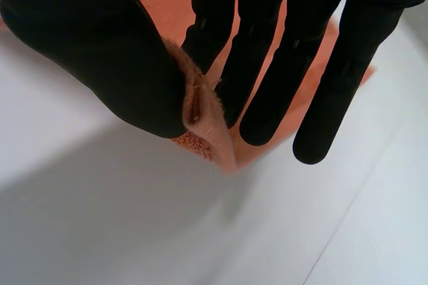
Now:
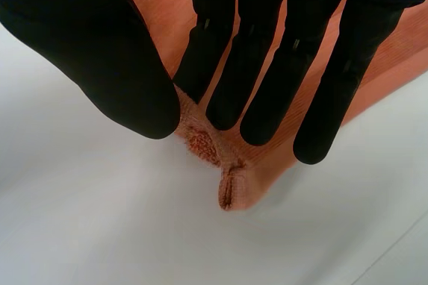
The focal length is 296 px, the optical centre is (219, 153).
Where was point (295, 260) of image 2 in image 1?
out of view
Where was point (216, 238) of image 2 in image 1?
out of view
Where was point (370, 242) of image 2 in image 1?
out of view
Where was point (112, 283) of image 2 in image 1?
out of view
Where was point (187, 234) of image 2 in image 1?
out of view
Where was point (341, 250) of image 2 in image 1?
out of view
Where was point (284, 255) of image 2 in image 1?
out of view
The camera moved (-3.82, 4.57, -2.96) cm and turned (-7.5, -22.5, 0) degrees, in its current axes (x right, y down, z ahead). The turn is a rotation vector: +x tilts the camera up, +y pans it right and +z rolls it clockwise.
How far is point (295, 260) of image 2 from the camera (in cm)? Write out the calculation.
Same point in image 1: out of view, so can't triangulate
Depth ~ 18.9 cm
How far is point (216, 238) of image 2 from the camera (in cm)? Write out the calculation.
Same point in image 1: out of view, so can't triangulate
Depth ~ 18.7 cm
